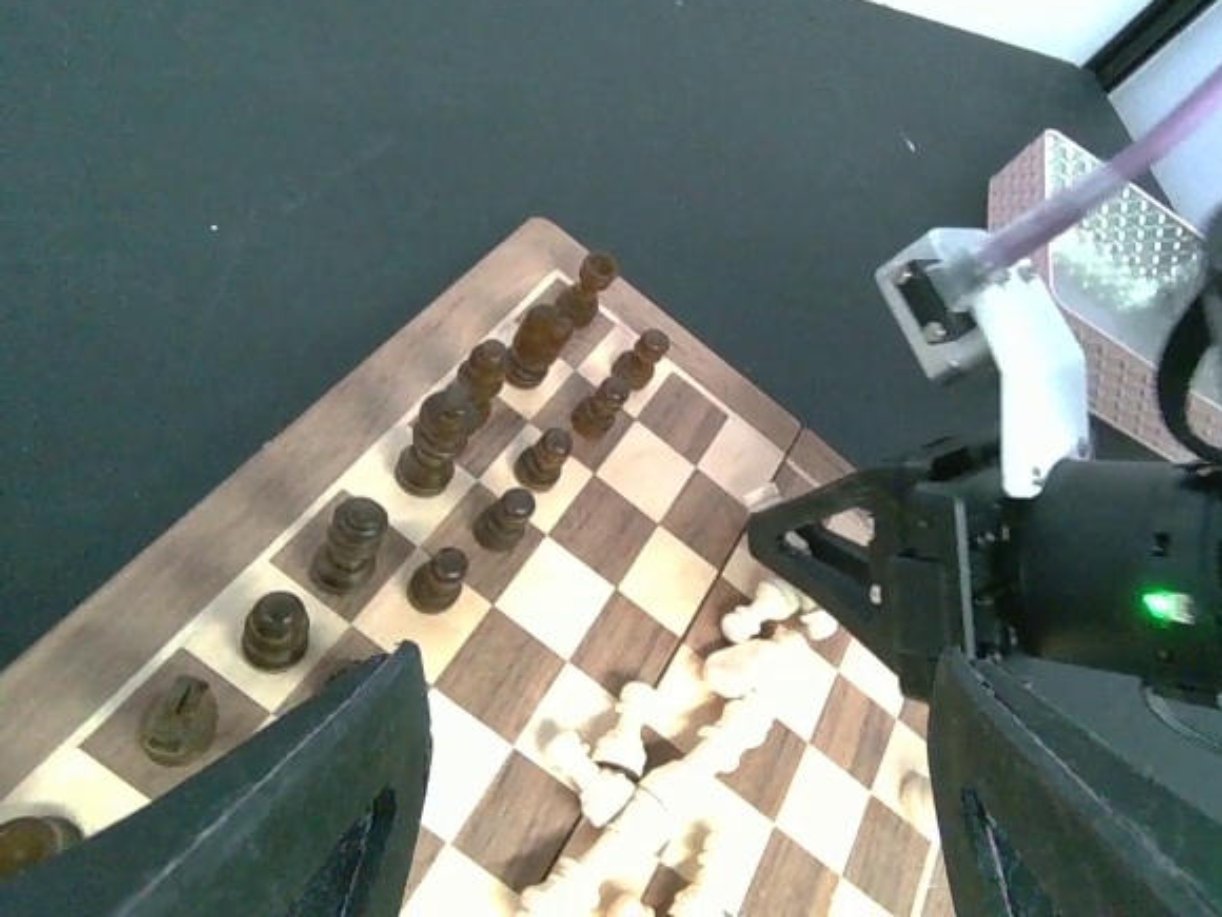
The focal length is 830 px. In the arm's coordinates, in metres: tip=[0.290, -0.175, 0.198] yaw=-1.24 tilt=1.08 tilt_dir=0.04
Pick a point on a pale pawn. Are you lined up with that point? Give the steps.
Pale pawn: pixel (620, 749)
Where the gripper would land if it went straight down: (382, 834)
Error right in the picture ≈ 0.057 m
Error up in the picture ≈ 0.023 m
Picture right, in the arm's axes = (cos(yaw), sin(yaw)) = (cos(-1.24), sin(-1.24)) = (0.325, -0.946)
Picture up, in the arm's axes = (-sin(yaw), cos(yaw)) = (0.946, 0.325)
Move = error right · picture right + error up · picture up = 0.057 · (0.325, -0.946) + 0.023 · (0.946, 0.325) = (0.040, -0.046) m
Target = tip + move = (0.290, -0.175) + (0.040, -0.046) = (0.330, -0.221) m
Length of the move = √(0.040² + (-0.046)²) = 0.061 m
Lined up (within 0.02 m)? 0.061 ≥ 0.02, so no
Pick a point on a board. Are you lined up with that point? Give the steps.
Board: pixel (624, 574)
Where the gripper would land if it went straight down: (382, 834)
Error right in the picture ≈ 0.061 m
Error up in the picture ≈ 0.082 m
Picture right, in the arm's axes = (cos(yaw), sin(yaw)) = (cos(-1.24), sin(-1.24)) = (0.325, -0.946)
Picture up, in the arm's axes = (-sin(yaw), cos(yaw)) = (0.946, 0.325)
Move = error right · picture right + error up · picture up = 0.061 · (0.325, -0.946) + 0.082 · (0.946, 0.325) = (0.097, -0.031) m
Target = tip + move = (0.290, -0.175) + (0.097, -0.031) = (0.387, -0.206) m
Length of the move = √(0.097² + (-0.031)²) = 0.102 m
Lined up (within 0.02 m)? 0.102 ≥ 0.02, so no
